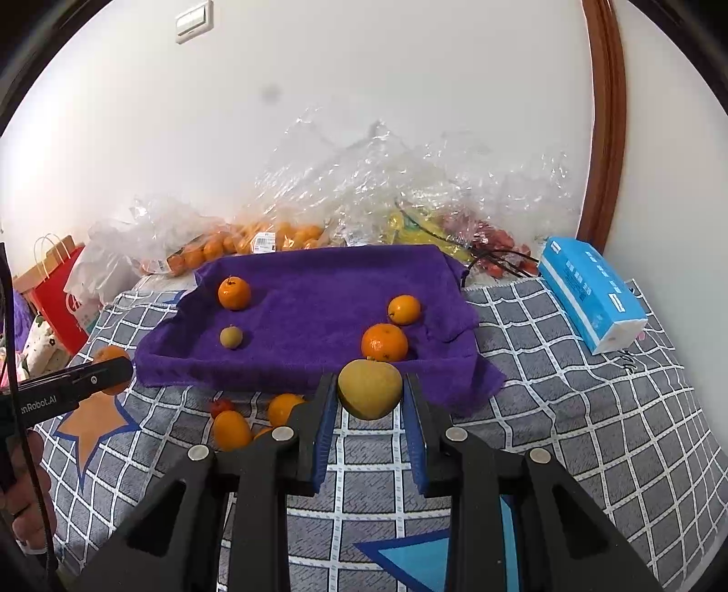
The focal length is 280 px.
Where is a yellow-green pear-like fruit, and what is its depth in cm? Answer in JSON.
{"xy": [370, 387], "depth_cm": 10.7}
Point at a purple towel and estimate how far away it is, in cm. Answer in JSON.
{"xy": [312, 309], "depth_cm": 33.2}
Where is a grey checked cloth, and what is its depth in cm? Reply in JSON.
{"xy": [595, 420], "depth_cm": 17.0}
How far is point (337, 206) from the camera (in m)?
0.42
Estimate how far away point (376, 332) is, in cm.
25.3
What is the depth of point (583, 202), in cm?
44.5
